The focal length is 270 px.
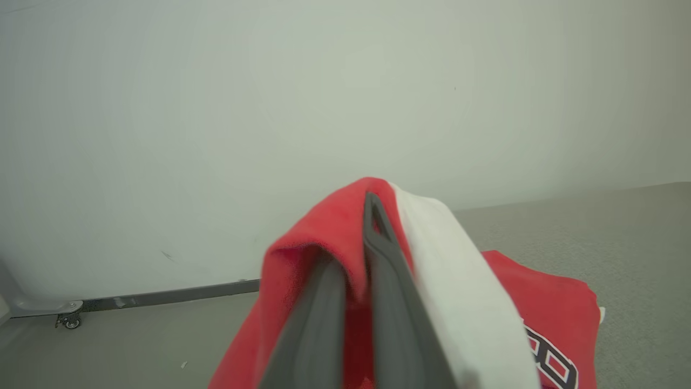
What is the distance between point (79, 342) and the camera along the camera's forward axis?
702 millimetres

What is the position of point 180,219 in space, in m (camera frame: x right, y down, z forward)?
(-0.461, 0.075, 0.737)

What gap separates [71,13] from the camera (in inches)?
20.75

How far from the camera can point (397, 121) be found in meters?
0.70

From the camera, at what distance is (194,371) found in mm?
621

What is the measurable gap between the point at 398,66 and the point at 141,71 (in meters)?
0.60

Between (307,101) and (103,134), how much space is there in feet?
1.66

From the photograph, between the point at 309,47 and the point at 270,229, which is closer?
the point at 309,47

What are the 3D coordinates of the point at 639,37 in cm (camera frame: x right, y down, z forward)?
(77.3, -40.9, 65.2)

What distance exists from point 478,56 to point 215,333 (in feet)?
3.26

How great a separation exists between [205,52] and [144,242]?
54.9 centimetres

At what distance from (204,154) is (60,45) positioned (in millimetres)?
375

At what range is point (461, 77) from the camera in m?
0.67

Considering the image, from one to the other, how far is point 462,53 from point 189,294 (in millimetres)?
1038

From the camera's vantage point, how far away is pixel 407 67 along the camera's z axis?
0.65 meters

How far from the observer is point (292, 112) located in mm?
664

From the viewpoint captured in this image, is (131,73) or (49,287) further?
(49,287)

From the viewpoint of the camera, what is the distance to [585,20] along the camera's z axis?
2.078ft

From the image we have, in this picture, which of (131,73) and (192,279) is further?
(192,279)

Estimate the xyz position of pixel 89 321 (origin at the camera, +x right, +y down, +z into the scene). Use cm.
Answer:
(-77.9, 39.2, 77.1)

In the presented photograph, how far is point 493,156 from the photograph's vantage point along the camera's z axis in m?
0.76
